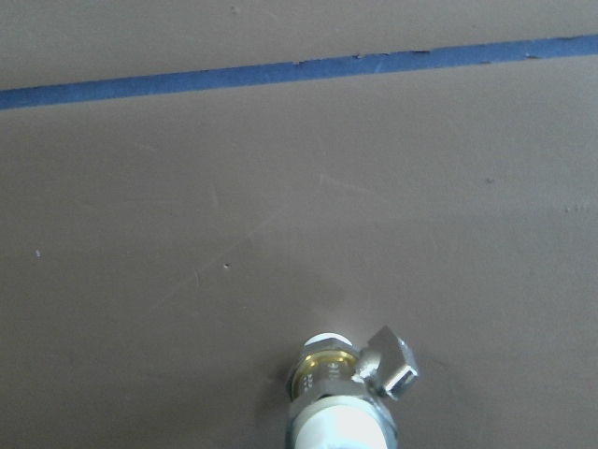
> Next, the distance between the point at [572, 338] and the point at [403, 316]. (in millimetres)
93
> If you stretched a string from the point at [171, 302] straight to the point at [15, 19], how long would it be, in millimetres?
168
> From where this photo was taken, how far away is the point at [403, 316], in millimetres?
234
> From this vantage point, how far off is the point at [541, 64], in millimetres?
223
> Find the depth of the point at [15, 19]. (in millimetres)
224
